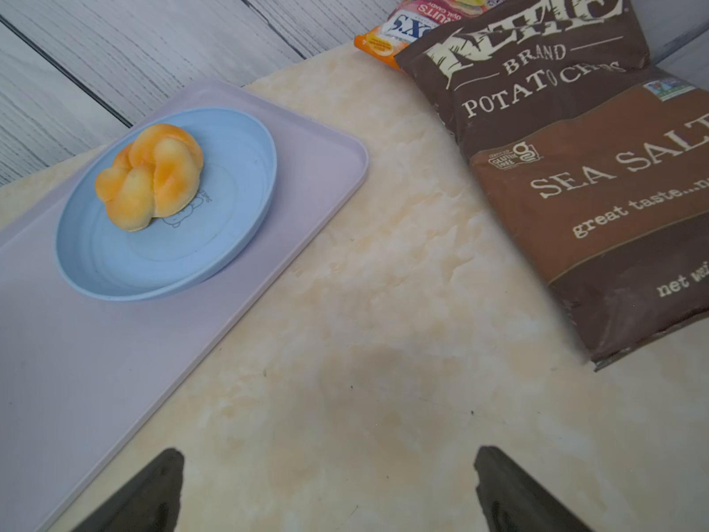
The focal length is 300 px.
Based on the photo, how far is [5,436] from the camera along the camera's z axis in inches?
6.90

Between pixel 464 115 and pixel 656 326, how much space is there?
157mm

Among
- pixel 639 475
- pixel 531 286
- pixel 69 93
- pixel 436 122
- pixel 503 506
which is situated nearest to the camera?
pixel 503 506

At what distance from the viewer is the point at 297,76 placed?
32.7 centimetres

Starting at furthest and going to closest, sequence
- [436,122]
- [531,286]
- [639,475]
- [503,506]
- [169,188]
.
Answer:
[436,122], [169,188], [531,286], [639,475], [503,506]

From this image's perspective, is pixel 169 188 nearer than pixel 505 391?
No

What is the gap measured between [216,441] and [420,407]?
0.394 ft

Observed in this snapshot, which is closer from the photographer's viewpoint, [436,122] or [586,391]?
[586,391]

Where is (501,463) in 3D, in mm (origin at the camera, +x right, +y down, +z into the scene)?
(40, 51, 85)

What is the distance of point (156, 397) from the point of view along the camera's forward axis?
0.178 m

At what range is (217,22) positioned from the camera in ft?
1.007

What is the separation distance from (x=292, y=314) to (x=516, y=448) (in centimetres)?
14.1

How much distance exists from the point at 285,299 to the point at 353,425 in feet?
0.287

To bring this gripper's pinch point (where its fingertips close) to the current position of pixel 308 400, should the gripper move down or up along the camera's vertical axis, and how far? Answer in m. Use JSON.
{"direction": "down", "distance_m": 0.021}

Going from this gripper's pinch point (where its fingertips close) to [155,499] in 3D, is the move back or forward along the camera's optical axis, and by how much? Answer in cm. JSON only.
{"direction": "back", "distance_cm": 2.4}

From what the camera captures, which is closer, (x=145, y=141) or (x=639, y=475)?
(x=639, y=475)

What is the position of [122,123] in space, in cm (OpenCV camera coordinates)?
(-27.8, -15.7, 33.6)

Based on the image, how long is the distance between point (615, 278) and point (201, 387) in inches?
9.27

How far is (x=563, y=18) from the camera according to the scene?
22.9 cm

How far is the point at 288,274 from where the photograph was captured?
213 millimetres

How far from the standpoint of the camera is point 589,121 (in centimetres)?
20.6

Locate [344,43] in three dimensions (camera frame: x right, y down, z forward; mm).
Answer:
(-14, -238, 352)

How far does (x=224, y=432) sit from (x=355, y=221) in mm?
158

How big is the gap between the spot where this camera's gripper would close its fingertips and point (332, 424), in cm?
7.9

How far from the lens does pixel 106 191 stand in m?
0.222

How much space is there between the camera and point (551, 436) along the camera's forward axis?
0.502ft

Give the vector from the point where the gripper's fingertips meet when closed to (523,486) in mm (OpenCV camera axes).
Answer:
(50, -3, -16)
